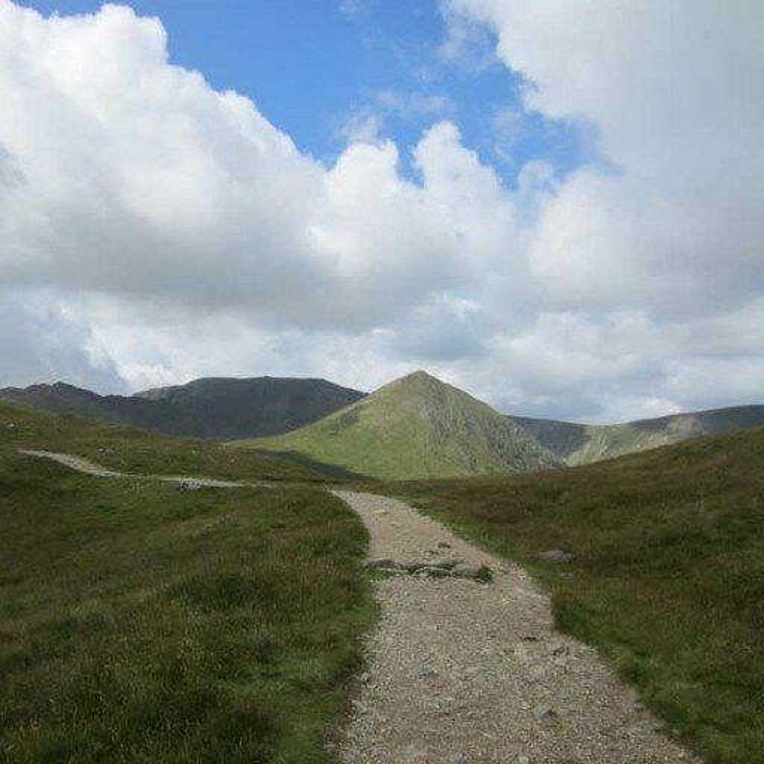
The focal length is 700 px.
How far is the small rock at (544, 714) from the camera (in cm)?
1086.7
